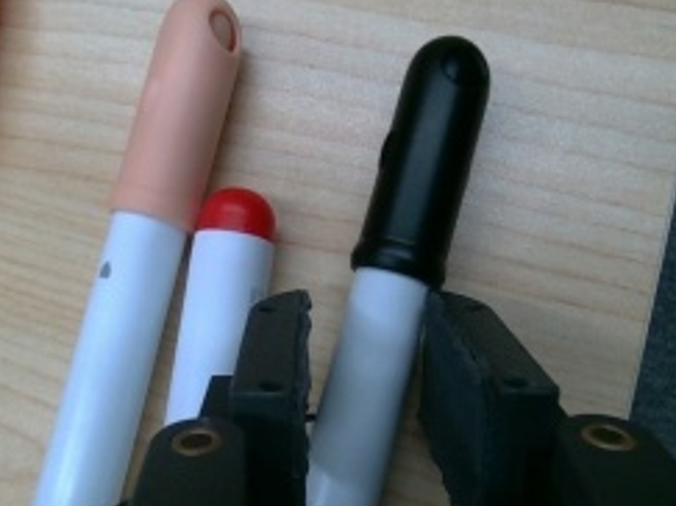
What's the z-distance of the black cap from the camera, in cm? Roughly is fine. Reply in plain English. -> Seen from the camera, the black cap lies at a depth of 9 centimetres.
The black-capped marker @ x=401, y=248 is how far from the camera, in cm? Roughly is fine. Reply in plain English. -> The range from the camera to the black-capped marker @ x=401, y=248 is 9 centimetres.
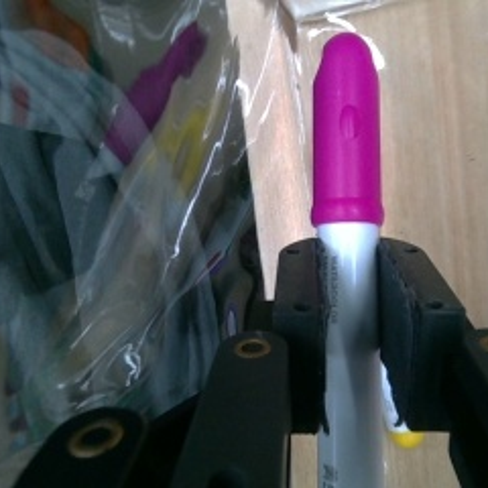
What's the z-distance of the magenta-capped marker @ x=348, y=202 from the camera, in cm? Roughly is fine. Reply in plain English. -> Seen from the camera, the magenta-capped marker @ x=348, y=202 lies at a depth of 11 centimetres.
